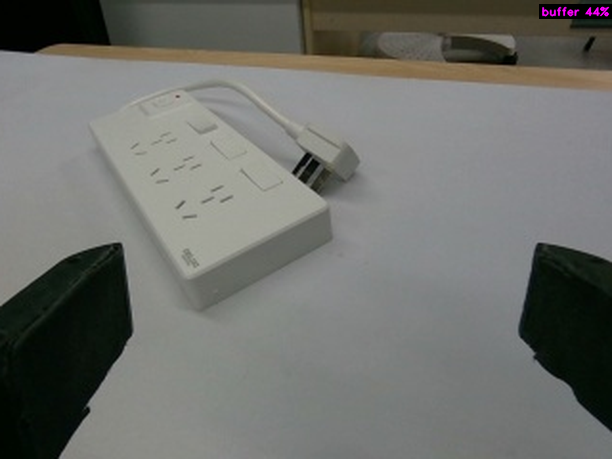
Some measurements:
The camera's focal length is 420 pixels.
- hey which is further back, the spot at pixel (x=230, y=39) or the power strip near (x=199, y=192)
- the spot at pixel (x=230, y=39)
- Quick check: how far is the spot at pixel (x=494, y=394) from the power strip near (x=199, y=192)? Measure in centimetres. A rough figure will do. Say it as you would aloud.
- eighteen centimetres
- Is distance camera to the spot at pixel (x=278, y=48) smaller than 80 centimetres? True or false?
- false
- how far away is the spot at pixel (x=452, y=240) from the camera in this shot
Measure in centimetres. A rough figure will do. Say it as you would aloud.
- twenty-three centimetres
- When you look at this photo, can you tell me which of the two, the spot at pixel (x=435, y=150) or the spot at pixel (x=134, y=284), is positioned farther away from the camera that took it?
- the spot at pixel (x=435, y=150)
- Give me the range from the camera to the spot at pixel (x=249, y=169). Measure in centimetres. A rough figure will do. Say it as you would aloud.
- twenty-six centimetres
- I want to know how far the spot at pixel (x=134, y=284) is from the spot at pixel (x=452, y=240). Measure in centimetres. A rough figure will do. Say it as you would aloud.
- eighteen centimetres
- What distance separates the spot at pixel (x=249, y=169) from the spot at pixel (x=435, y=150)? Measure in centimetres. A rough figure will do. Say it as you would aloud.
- fourteen centimetres
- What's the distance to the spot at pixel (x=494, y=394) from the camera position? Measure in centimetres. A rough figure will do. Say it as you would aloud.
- seventeen centimetres
